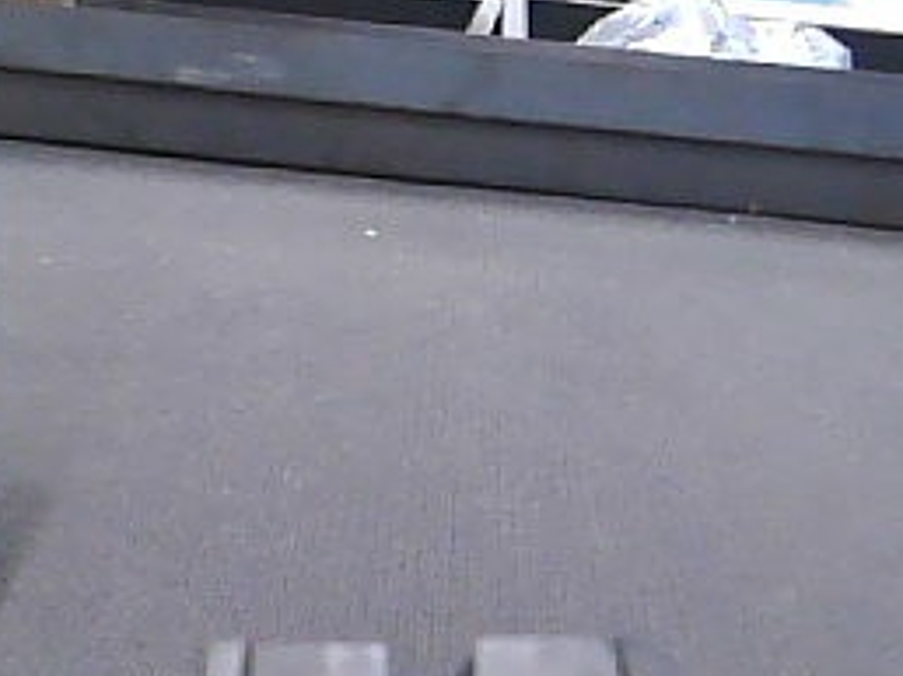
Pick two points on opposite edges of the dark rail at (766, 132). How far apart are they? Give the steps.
Real size ~ 7.9 cm
Endpoints: (759, 211), (772, 68)
Size in the image = sqrt((772 - 759)**2 + (211 - 68)**2) = 144 px
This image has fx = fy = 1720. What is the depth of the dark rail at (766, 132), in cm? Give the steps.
Depth = focal length * real size / size in the image = 1720 * 7.9 / 144 = 94.4 cm
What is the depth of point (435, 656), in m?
0.631
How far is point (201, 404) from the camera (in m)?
0.628
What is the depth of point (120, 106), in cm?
101.6
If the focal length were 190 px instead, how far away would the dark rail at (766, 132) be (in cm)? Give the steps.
Depth = focal length * real size / size in the image = 190 * 7.9 / 144 = 10.4 cm
